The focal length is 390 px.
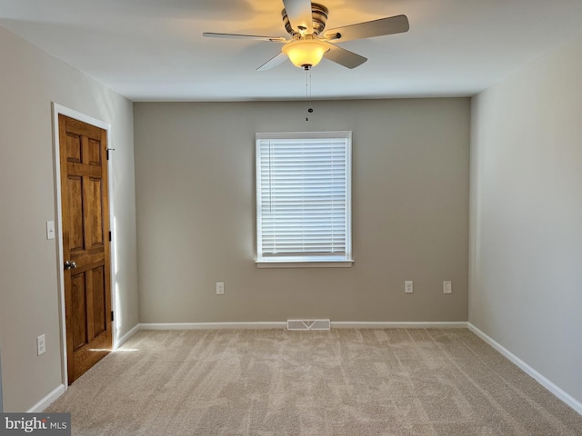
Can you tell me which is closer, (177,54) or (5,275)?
(5,275)

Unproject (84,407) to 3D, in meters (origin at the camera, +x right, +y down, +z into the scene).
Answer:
(-1.41, 1.29, 2.64)

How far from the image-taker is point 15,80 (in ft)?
7.93

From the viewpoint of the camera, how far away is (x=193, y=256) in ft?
14.0

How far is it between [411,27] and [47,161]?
8.44 ft

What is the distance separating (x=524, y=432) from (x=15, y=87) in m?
3.74

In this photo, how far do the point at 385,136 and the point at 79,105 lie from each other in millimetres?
2913

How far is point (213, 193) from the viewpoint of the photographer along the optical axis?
4.22 m

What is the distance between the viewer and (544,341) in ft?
9.55

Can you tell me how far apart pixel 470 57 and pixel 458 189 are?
5.31 feet

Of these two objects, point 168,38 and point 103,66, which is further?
point 103,66

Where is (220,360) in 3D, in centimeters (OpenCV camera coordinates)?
(-62, 125, 342)

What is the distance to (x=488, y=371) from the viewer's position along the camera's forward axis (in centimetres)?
315

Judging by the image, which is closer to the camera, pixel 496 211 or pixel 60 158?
pixel 60 158

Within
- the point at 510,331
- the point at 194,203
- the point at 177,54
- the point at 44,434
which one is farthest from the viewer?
the point at 194,203

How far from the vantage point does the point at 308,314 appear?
4262mm

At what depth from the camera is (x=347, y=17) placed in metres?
2.24

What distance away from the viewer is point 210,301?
4.27m

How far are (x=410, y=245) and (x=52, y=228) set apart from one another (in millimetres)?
3327

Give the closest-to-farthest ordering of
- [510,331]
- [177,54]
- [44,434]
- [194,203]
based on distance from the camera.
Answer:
[44,434], [177,54], [510,331], [194,203]

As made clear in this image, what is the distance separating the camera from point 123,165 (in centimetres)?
394

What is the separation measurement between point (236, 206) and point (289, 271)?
910mm

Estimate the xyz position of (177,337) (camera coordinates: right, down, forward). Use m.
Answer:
(-1.17, 1.24, 4.02)
